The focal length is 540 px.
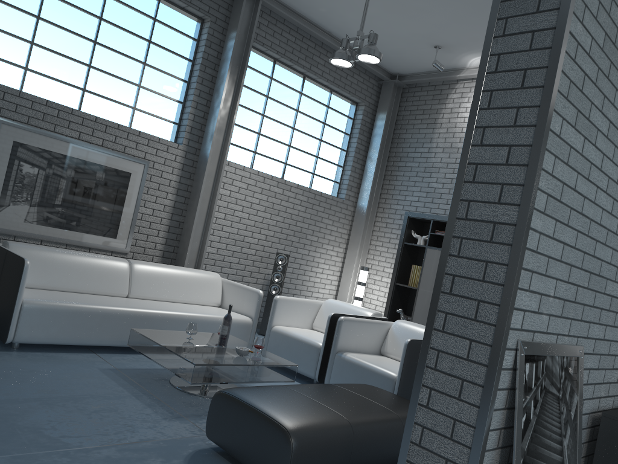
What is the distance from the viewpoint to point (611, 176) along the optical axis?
239cm

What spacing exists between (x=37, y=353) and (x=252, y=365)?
1598 millimetres

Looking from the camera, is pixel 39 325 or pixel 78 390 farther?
pixel 39 325

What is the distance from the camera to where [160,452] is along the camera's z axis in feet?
8.74

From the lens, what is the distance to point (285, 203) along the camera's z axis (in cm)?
717

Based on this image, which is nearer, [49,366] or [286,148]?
[49,366]

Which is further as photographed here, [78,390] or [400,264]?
[400,264]

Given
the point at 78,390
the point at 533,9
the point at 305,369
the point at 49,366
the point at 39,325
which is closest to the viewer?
the point at 533,9

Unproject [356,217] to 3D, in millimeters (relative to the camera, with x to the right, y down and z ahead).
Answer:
(707, -212, 7982)

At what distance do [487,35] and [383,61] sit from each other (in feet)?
18.9

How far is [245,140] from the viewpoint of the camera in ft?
22.5

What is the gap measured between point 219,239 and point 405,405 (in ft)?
12.4

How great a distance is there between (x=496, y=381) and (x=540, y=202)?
2.13 feet

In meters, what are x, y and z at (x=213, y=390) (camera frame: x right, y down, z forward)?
(-0.69, 1.14, 3.85)

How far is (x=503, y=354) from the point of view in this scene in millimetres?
1851

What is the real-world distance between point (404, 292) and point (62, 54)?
484 centimetres

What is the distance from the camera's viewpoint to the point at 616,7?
2191 mm

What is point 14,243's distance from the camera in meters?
4.33

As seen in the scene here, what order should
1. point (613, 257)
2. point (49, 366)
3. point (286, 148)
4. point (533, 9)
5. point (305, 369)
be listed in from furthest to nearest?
point (286, 148)
point (305, 369)
point (49, 366)
point (613, 257)
point (533, 9)

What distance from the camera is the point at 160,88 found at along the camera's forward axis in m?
5.97

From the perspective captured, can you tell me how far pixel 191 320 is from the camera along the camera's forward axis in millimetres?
4750

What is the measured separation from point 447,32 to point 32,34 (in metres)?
4.45

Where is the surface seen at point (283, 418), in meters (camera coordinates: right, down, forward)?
(-0.12, 0.88, 2.53)
